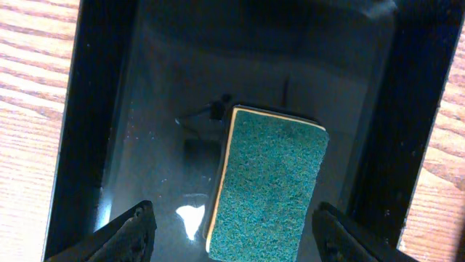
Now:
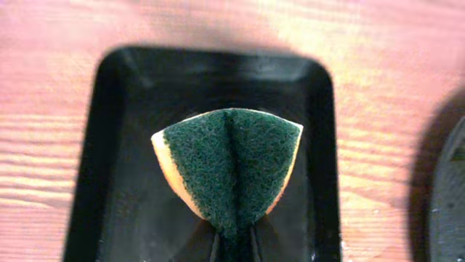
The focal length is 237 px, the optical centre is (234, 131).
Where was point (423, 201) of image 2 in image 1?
out of view
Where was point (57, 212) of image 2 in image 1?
[51, 125]
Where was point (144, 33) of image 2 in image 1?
out of view
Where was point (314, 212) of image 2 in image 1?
[362, 177]
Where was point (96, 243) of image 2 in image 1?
[96, 169]
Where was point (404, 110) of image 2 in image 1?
out of view
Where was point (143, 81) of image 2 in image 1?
out of view
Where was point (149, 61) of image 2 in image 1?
out of view
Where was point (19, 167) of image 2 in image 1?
[0, 61]
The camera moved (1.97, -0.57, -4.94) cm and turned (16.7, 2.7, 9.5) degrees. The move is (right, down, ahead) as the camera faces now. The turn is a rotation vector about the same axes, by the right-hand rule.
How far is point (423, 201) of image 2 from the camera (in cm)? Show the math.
In image 1: out of view, so can't triangulate
Depth by eye: about 21.5 cm
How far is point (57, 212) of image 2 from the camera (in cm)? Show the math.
In image 1: (51, 125)
Lens distortion: small
Without the rotation = (51, 125) rotated by (-16.7, -2.7, -9.5) degrees = (29, 232)
Disparity in x = 29 - 57 = -28 px
Pixels from centre = 29 - 234 = -205 px
Depth = (focal length * move right - pixels from centre * move ahead) / disparity = (237 * 1.97 - (-205) * (-4.94)) / (-28) = (466.89 - 1012.7) / (-28) = -545.81 / (-28) = 19.5 cm
